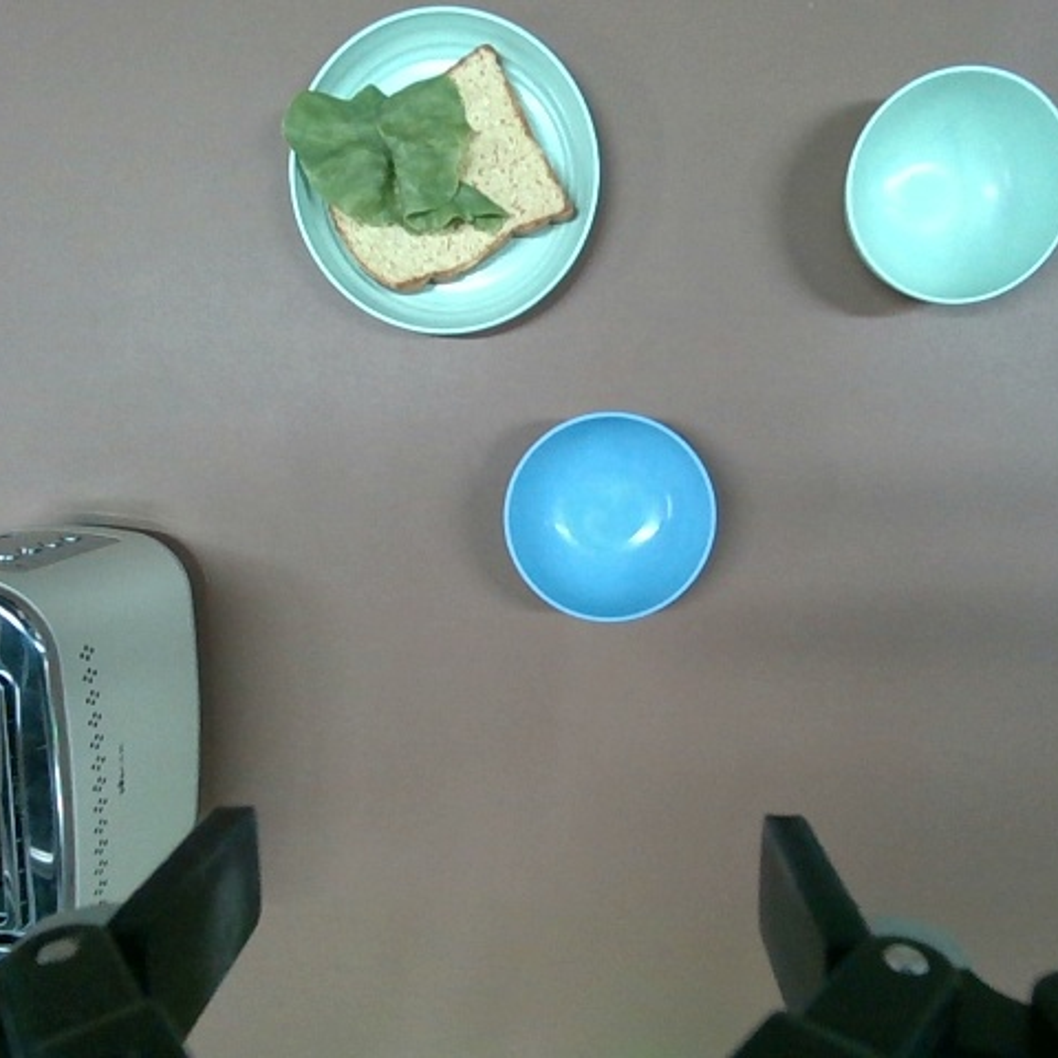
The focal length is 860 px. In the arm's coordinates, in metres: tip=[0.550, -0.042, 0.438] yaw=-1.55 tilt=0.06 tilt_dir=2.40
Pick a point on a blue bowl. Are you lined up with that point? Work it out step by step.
Blue bowl: at (609, 505)
Going straight down, the gripper lands at: (575, 546)
Error right in the image ≈ 0.024 m
Error up in the image ≈ 0.028 m
Image right, in the arm's axes = (cos(yaw), sin(yaw)) = (cos(-1.55), sin(-1.55)) = (0.021, -1.000)
Image up, in the arm's axes = (-sin(yaw), cos(yaw)) = (1.000, 0.021)
Move = error right · image right + error up · image up = 0.024 · (0.021, -1.000) + 0.028 · (1.000, 0.021) = (0.029, -0.023) m
New position = tip + move = (0.550, -0.042) + (0.029, -0.023) = (0.579, -0.065) m
Distance to move = √(0.029² + (-0.023)²) = 0.037 m
Lined up (within 0.02 m)? 0.037 ≥ 0.02, so no
